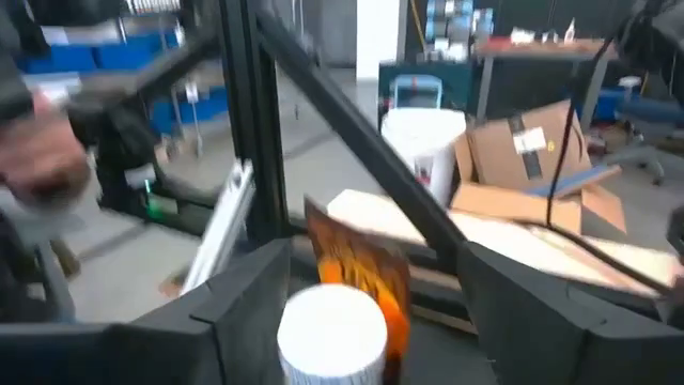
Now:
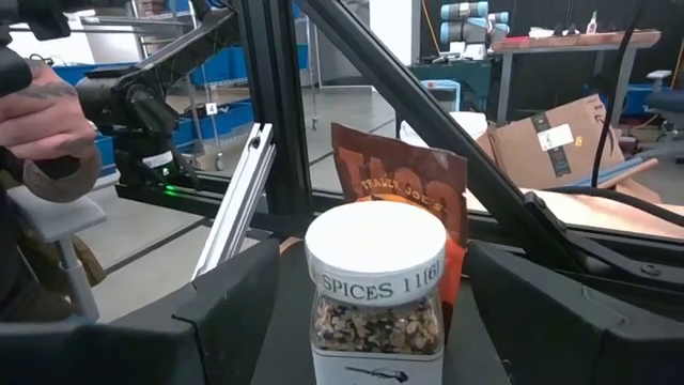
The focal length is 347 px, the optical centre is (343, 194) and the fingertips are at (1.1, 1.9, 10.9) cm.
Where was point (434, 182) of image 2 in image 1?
[387, 269]
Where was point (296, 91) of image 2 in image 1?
[275, 130]
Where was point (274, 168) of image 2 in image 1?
[253, 201]
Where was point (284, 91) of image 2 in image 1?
[264, 131]
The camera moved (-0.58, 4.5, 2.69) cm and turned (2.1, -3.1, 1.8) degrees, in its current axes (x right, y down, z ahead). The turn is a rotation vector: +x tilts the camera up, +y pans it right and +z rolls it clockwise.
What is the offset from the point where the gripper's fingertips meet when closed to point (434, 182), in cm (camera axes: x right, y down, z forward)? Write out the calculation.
Same point in image 1: (387, 269)
Lens distortion: small
With the camera's turn undone = (387, 269) rotated by (-2.1, 3.1, -1.8) degrees = (409, 281)
Shift in y = 281 - 182 = 99 px
Pixels from centre = 281 - 194 = 87 px
Depth = (focal length · move down - pixels from centre · move ahead) / shift = (347 · 4.5 - 87 · 2.69) / 99 = (1561.5 - 234.03) / 99 = 1327.47 / 99 = 13.4 cm
Right of the camera = (x - centre x) · depth / focal length = (434 - 343) · 13.4 / 347 = 3.5 cm
Down from the camera = (y - centre y) · depth / focal length = (182 - 194) · 13.4 / 347 = -0.5 cm
From the fingertips = (right, down, depth) - fingertips = (3.5, -0.5, 13.4) - (1.1, 1.9, 10.9) = (2.4, -2.4, 2.5) cm
Is that point where the fingertips would close? no
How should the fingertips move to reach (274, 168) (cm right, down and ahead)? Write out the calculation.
Same point in image 1: (253, 201)
Lens distortion: small
With the camera's turn undone = (253, 201) rotated by (-2.1, 3.1, -1.8) degrees = (273, 216)
Shift in y = 216 - 168 = 48 px
Pixels from centre = 216 - 194 = 22 px
Depth = (focal length · move down - pixels from centre · move ahead) / shift = (347 · 4.5 - 22 · 2.69) / 48 = (1561.5 - 59.18) / 48 = 1502.32 / 48 = 31.3 cm
Right of the camera = (x - centre x) · depth / focal length = (274 - 343) · 31.3 / 347 = -6.2 cm
Down from the camera = (y - centre y) · depth / focal length = (168 - 194) · 31.3 / 347 = -2.3 cm
From the fingertips = (right, down, depth) - fingertips = (-6.2, -2.3, 31.3) - (1.1, 1.9, 10.9) = (-7.3, -4.2, 20.4) cm
Is that point where the fingertips would close? no
